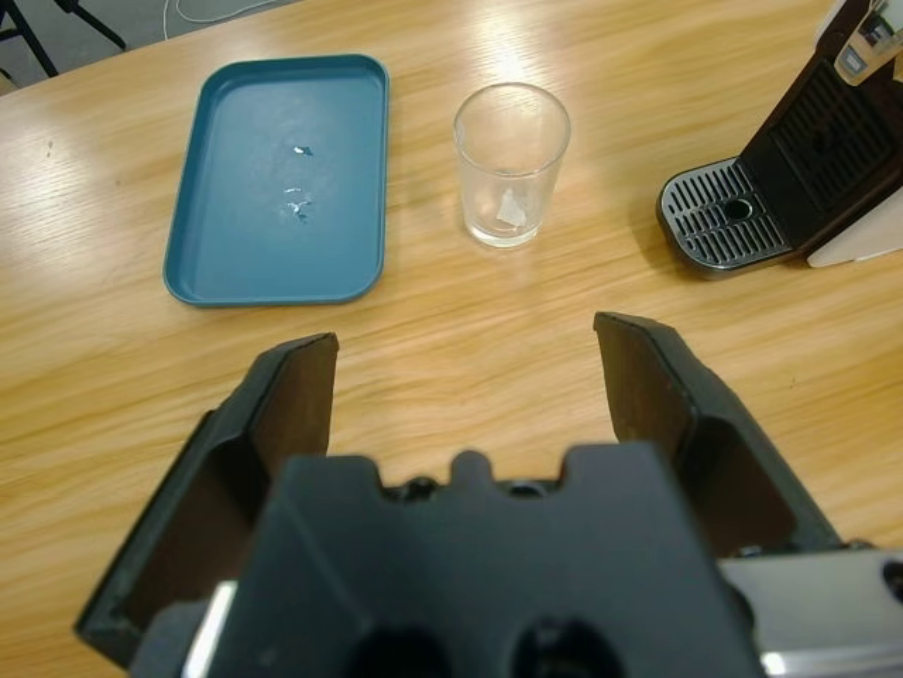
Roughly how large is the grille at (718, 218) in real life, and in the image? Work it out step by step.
Physical size: about 8.2 cm
Edge pixels: (691, 169), (744, 264)
Apparent size = sqrt((744 - 691)^2 + (264 - 169)^2) = 109 px
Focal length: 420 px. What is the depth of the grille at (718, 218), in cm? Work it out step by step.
Distance from the camera = focal length * physical size / apparent size = 420 * 8.2 / 109 = 31.6 cm
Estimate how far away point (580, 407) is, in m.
0.29
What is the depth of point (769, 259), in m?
0.29
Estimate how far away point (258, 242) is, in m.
0.34
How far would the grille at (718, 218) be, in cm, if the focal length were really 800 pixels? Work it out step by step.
Distance from the camera = focal length * physical size / apparent size = 800 * 8.2 / 109 = 60.2 cm
